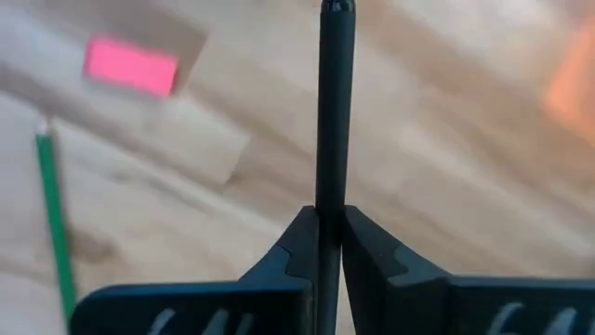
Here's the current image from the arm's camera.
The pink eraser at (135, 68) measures 2.4 centimetres across.
